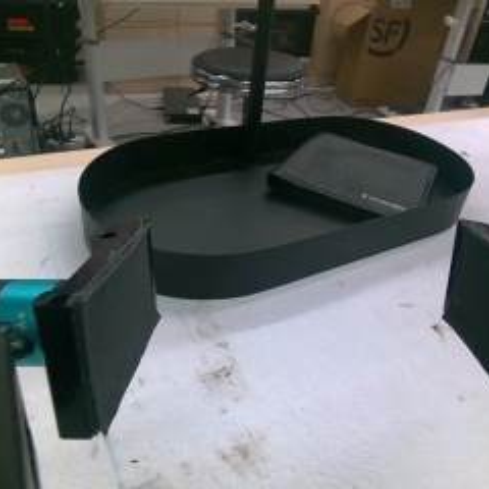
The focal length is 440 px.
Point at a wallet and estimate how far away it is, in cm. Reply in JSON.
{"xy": [359, 178], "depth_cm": 33.4}
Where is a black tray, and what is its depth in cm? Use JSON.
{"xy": [243, 239], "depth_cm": 28.1}
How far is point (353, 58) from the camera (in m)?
2.53
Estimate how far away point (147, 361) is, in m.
0.20
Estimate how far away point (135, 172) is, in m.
0.32
